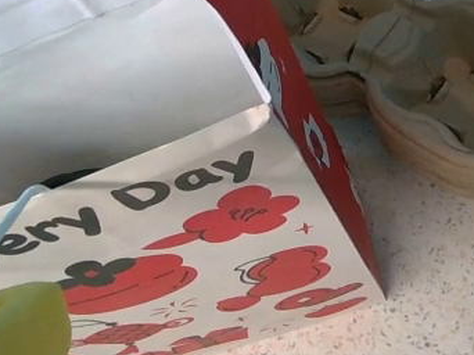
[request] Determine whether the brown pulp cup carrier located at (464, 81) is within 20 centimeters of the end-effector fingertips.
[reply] No.
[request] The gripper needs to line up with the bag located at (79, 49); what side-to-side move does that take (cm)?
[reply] About 10.4 centimeters left, I think.
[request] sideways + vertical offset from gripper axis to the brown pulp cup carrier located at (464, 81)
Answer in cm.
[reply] The gripper should go 10.8 centimeters right and 7.0 centimeters down.
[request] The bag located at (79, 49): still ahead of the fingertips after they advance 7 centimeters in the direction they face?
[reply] Yes.
